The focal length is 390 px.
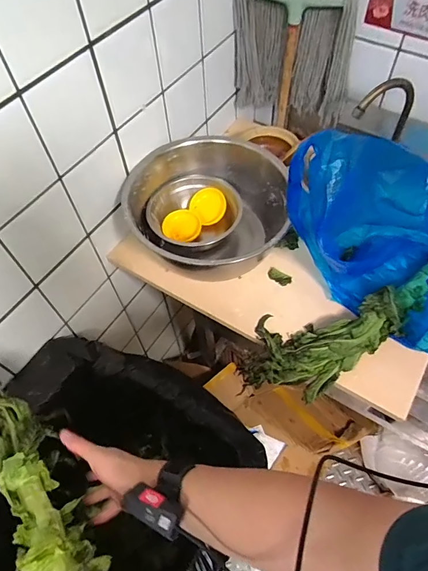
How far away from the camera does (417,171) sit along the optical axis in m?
0.574

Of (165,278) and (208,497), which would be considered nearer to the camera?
(208,497)

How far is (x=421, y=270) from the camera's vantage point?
0.812 m

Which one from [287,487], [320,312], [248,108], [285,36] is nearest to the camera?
[287,487]

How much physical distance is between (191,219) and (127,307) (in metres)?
0.327

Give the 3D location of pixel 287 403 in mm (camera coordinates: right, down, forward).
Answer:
(262, 422, 1338)

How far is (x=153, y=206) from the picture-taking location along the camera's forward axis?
0.912 m

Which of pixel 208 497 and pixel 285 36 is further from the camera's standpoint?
pixel 285 36

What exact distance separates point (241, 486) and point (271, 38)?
963 mm

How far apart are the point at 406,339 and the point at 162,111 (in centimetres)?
69.3

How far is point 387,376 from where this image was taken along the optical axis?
2.415ft

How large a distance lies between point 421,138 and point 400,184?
1.517ft

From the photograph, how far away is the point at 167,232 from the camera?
3.042ft

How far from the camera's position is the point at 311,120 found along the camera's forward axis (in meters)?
1.044

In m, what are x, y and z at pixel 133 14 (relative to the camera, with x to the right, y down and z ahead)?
(-0.134, -0.454, 0.698)

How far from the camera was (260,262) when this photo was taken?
86.6 cm

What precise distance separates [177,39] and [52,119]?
0.339m

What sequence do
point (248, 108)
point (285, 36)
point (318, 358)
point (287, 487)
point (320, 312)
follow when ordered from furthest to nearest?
1. point (248, 108)
2. point (285, 36)
3. point (320, 312)
4. point (318, 358)
5. point (287, 487)

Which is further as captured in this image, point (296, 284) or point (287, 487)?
point (296, 284)

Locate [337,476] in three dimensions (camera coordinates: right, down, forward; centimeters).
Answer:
(44.3, 68.4, 131.4)

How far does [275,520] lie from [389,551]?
0.466ft

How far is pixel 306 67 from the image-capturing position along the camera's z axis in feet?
3.149

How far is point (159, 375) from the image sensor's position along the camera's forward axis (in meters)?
0.854
